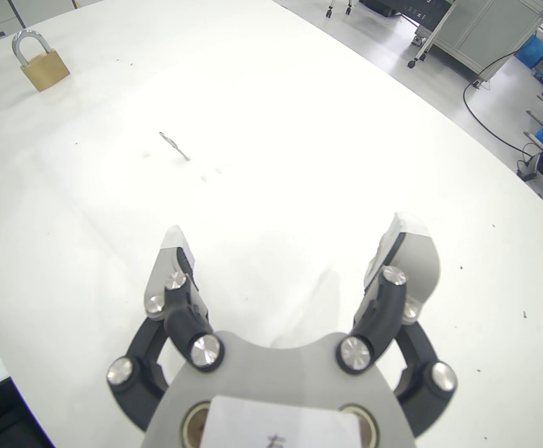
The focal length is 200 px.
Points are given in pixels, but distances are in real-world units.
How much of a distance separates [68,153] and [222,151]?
15.9cm

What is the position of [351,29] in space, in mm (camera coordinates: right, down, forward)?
(802, -1884, 2002)

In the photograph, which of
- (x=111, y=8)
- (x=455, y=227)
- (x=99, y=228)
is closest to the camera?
(x=99, y=228)

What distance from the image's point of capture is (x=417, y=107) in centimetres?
32.0

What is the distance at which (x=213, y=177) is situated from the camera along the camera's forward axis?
0.201 metres

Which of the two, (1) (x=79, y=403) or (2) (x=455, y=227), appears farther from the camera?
(2) (x=455, y=227)

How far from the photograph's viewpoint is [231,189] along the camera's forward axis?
19.8 centimetres

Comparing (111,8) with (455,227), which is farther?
(111,8)

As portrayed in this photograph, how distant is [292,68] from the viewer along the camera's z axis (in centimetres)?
30.9

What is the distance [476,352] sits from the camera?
0.549 feet

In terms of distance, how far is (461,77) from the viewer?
204.0 cm

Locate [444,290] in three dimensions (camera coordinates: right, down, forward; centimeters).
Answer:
(16.7, 7.8, 19.0)

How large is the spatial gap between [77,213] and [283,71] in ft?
1.037

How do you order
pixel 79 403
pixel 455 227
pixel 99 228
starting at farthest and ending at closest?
pixel 455 227 > pixel 99 228 > pixel 79 403

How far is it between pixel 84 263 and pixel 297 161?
0.717 ft

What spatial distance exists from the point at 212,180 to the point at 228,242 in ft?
0.214

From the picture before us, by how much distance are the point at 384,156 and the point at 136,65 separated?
1.165ft

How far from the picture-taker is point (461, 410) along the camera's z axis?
0.145 meters

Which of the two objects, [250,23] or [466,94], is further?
[466,94]

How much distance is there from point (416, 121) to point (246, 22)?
34.5cm

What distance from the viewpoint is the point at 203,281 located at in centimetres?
15.9

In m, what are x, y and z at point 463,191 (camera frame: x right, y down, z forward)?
(0.248, -0.025, 0.254)

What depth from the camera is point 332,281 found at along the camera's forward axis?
17.5 centimetres
